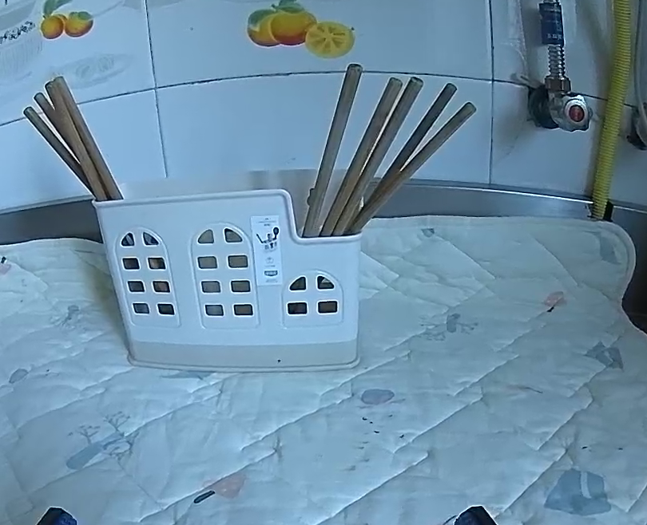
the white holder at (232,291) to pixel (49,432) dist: 17.1 cm.
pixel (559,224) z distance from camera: 45.3 cm.
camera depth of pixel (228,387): 35.0 cm.
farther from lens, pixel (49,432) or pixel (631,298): Pixel (631,298).
